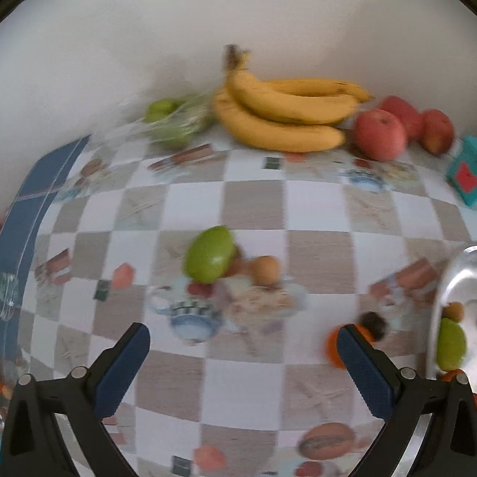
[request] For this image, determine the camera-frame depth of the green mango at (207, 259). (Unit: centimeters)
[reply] 17.8 centimeters
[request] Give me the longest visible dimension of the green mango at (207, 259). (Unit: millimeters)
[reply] 52 millimeters
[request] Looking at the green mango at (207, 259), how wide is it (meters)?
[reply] 0.036 meters
